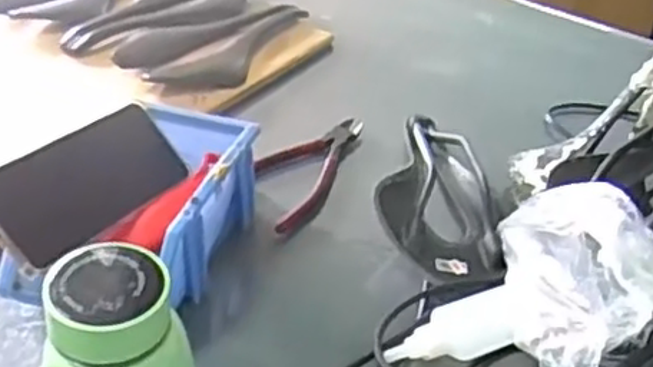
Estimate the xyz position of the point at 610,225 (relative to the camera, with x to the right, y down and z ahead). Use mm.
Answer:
(185, 28, 547)

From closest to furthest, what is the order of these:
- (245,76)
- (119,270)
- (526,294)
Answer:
(119,270), (526,294), (245,76)

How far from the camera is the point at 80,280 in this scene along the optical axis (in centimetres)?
46.0

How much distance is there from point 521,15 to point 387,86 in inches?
10.59

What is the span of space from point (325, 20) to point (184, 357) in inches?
22.16

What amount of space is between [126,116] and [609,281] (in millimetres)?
382

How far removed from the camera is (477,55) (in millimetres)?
961

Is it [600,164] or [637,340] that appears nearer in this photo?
[637,340]

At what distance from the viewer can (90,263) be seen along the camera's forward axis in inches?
18.47

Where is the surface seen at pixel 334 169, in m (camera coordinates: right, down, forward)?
(0.007, -0.012, 0.749)

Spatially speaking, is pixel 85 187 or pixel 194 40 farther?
pixel 194 40

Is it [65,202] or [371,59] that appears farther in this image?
[371,59]

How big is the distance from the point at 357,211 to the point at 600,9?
130.8cm

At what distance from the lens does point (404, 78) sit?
914mm

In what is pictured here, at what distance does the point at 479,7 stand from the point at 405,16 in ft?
0.33

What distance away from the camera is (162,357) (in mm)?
496

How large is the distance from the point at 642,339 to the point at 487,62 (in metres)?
0.49

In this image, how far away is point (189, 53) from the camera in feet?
2.91

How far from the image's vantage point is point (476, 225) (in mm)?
681

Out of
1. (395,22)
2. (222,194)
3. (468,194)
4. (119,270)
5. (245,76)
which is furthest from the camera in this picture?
(395,22)

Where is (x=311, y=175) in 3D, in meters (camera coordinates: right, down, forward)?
(-0.013, -0.007, 0.751)

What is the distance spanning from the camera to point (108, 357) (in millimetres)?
464

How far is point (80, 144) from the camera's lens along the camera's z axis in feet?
2.11
